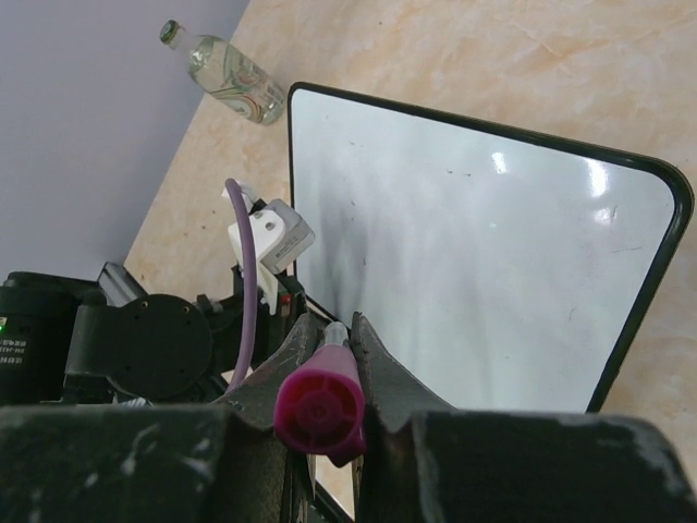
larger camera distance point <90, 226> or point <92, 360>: point <90, 226>
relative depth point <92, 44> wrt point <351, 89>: 12.4 centimeters
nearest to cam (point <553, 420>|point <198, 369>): point <553, 420>
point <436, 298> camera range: 30.4 centimeters
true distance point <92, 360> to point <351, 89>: 42.0 centimeters
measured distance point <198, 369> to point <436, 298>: 16.4 centimeters
